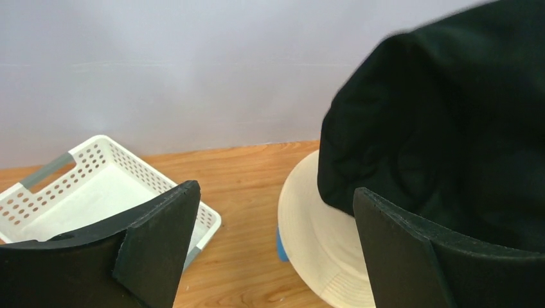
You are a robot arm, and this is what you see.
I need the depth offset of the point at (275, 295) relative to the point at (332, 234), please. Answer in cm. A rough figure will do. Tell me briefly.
The point at (275, 295) is 10 centimeters farther back.
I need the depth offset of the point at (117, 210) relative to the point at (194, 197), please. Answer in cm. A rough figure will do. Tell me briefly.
The point at (117, 210) is 37 centimeters farther back.
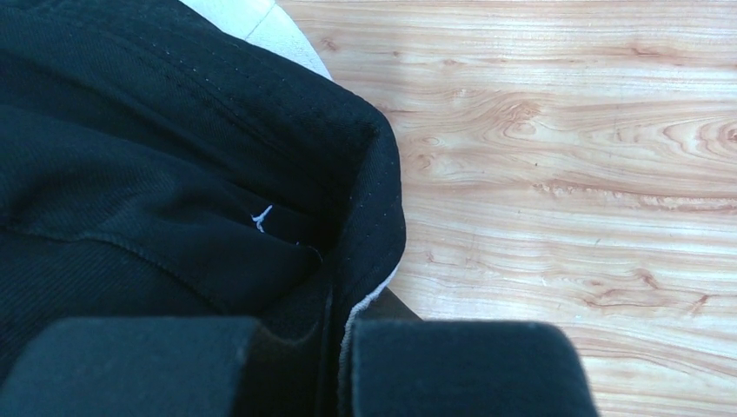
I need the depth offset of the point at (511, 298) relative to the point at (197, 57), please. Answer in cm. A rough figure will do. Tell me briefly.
The point at (511, 298) is 12 centimeters farther back.
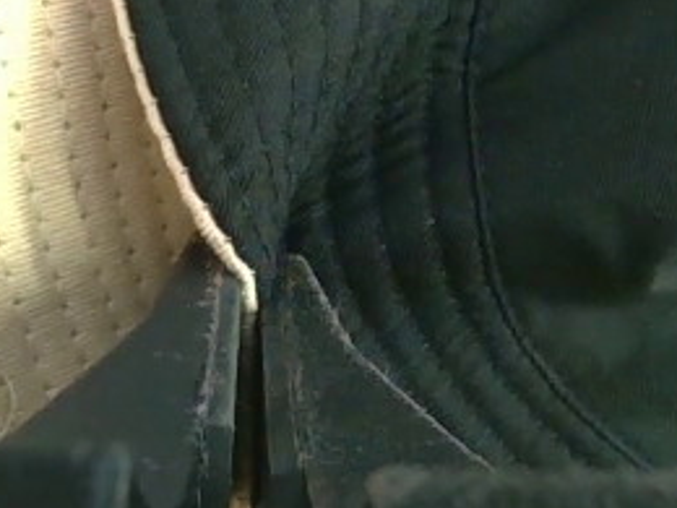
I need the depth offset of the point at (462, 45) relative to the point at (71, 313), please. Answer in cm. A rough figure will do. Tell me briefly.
The point at (462, 45) is 3 centimeters farther back.
